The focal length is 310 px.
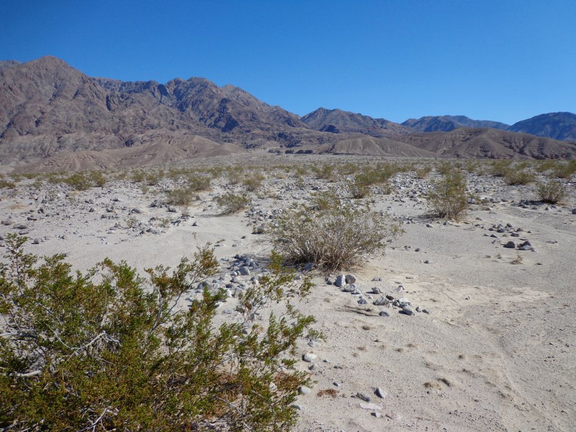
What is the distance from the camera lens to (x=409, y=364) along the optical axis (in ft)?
10.2

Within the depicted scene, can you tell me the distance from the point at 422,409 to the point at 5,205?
14636mm

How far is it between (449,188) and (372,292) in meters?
6.86

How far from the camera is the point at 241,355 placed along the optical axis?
2.13 m

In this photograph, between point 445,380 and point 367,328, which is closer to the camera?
point 445,380

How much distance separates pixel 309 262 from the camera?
18.4 feet

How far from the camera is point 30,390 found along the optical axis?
5.36 ft

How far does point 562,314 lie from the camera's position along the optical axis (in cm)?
384

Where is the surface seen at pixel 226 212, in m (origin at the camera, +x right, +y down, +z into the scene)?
(-2.05, -0.10, 10.45)

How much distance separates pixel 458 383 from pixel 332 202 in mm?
4818

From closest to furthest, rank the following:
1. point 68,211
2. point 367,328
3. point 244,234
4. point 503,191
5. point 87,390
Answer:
1. point 87,390
2. point 367,328
3. point 244,234
4. point 68,211
5. point 503,191

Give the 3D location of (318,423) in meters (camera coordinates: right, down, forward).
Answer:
(0.23, 1.59, 2.39)

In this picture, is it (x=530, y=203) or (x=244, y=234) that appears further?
(x=530, y=203)

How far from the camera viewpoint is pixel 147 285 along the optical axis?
483 centimetres

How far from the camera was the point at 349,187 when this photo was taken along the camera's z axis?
1317 centimetres

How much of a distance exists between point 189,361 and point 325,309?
8.03 feet

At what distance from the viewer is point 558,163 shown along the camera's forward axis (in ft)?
73.2

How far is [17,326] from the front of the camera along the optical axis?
2.01 m

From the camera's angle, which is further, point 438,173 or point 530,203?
point 438,173

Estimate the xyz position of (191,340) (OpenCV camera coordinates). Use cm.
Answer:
(-69, 89, 221)

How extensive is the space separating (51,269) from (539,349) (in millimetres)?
4712

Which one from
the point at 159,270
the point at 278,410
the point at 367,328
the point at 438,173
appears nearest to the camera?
the point at 278,410

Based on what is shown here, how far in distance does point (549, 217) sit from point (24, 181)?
86.6 ft
